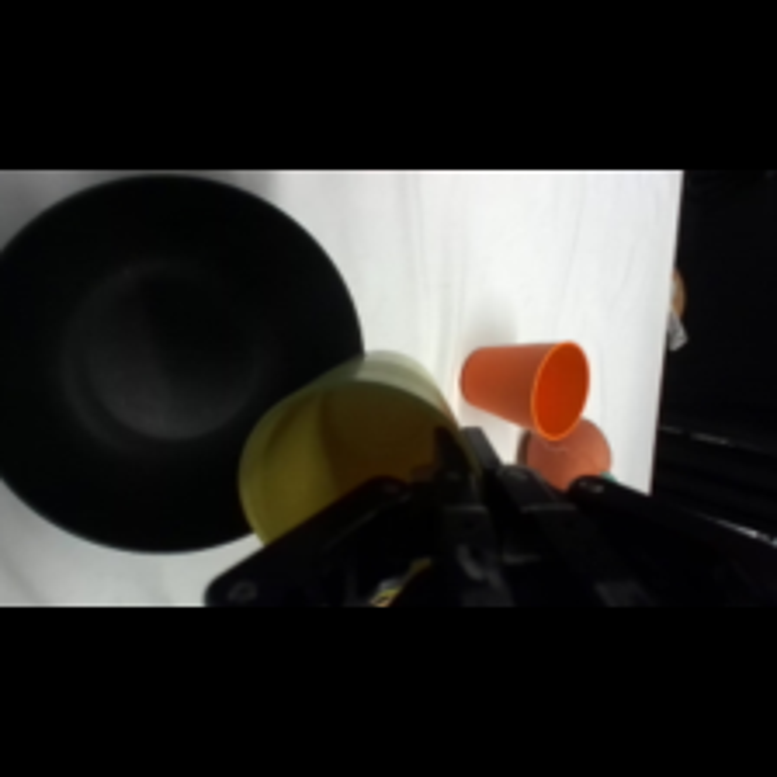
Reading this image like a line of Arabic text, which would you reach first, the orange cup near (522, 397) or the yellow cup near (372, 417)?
the orange cup

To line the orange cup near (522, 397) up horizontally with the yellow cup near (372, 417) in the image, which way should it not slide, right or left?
right

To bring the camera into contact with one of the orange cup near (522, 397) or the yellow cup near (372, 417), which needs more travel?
the orange cup

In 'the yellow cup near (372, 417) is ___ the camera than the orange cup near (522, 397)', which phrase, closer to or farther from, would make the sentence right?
closer to

